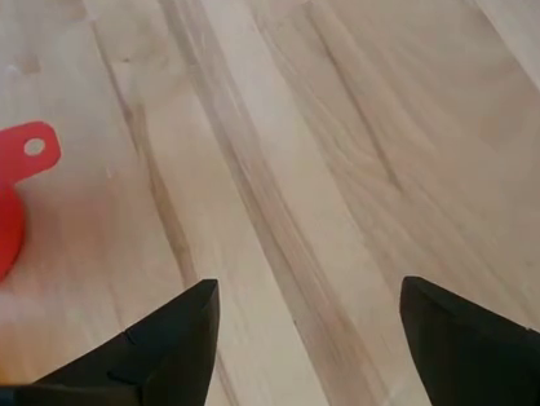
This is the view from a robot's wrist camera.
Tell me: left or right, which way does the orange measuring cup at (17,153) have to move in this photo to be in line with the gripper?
right

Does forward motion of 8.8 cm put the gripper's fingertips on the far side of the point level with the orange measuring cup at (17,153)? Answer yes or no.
no

